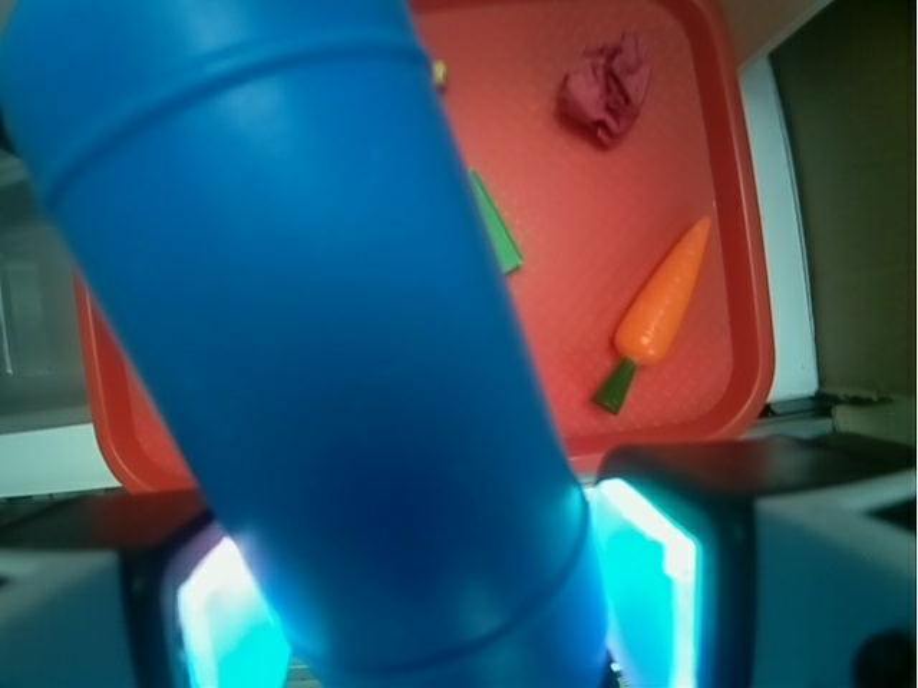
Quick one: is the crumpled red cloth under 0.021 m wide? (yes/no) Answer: no
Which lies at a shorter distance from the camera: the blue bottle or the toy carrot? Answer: the blue bottle
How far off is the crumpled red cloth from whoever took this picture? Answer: about 0.250 m
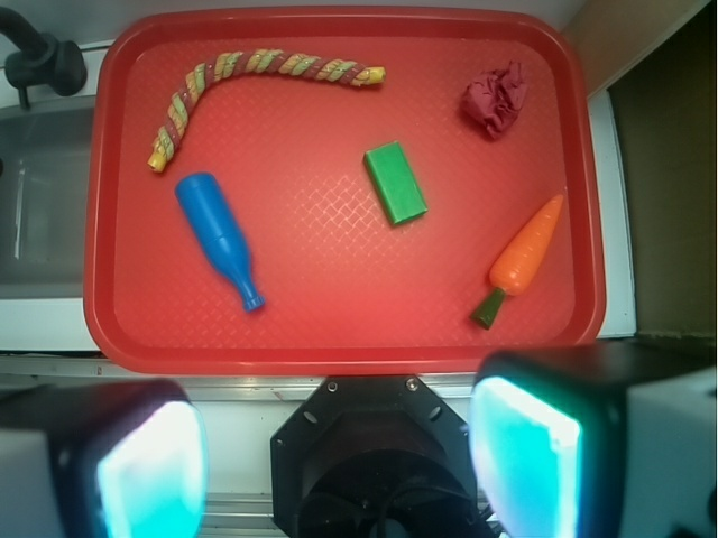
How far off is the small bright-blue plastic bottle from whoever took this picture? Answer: about 0.265 m
